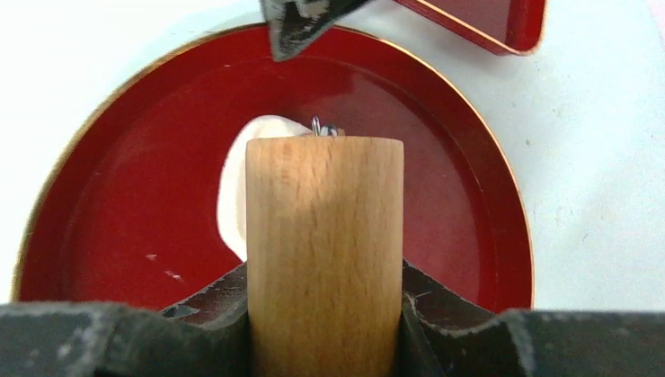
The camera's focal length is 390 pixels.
<question>How far apart, point to point, are point (187,193) and the wrapper located at (235,193), in inches?</question>
<answer>Around 1.0 in.</answer>
<question>what depth is the wrapper located at (235,193) at
In inches, please.</question>
<answer>Around 8.5 in.</answer>
<question>What's the z-distance of point (135,85) from the camera, in inches?</question>
<answer>Around 7.1 in.</answer>
<question>How far are point (132,275) and point (490,230) from each other, in inches?</question>
<answer>Around 9.4 in.</answer>
<question>At what distance from the camera does point (187,193) appear, in inches?</question>
<answer>Around 8.1 in.</answer>
<question>Say the depth of point (29,96). In inches, please.</question>
<answer>Around 7.2 in.</answer>
<question>Straight-line distance, point (135,85) to point (29,96), in inches?</question>
<answer>Around 2.1 in.</answer>
